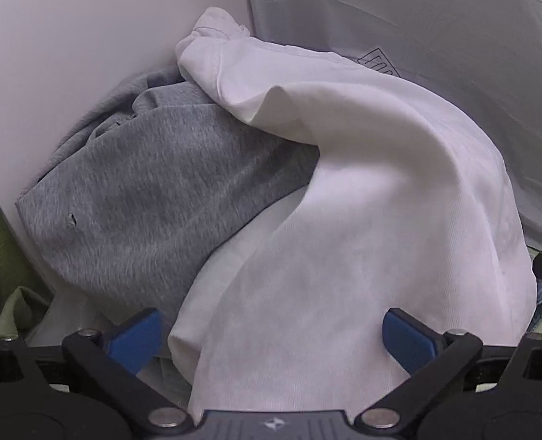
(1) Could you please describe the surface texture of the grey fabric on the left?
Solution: The grey fabric has a mottled, heathered look with fine lighter and darker streaks.
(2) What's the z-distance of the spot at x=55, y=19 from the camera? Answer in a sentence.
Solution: The depth is 26.8 cm.
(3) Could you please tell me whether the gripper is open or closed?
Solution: The gripper is open, with its two blue-padded fingers spread apart.
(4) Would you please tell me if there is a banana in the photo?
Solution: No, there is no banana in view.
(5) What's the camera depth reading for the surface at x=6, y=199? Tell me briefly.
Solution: Around 26.5 cm.
